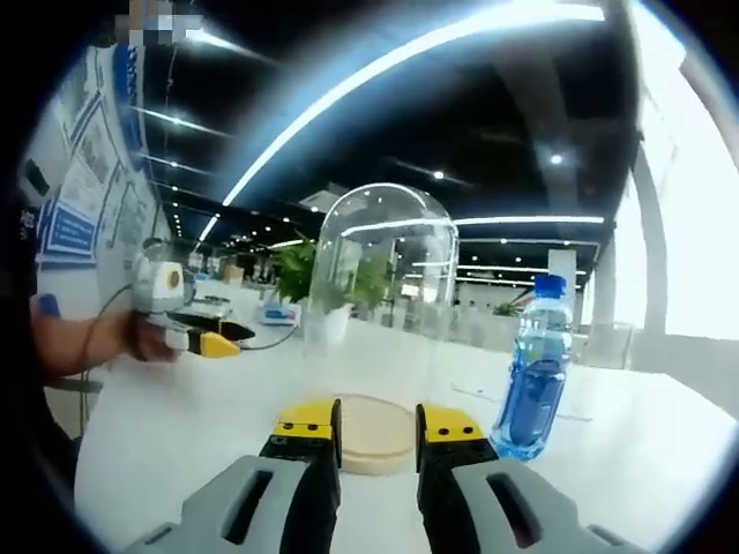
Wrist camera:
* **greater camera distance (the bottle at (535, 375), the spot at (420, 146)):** spot at (420, 146)
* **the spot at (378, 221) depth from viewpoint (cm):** 21.6
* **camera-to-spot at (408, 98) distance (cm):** 198.6
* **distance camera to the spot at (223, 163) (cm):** 306.3
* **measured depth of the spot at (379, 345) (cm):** 22.3
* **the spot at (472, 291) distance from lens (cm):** 491.2
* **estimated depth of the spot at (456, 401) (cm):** 38.0
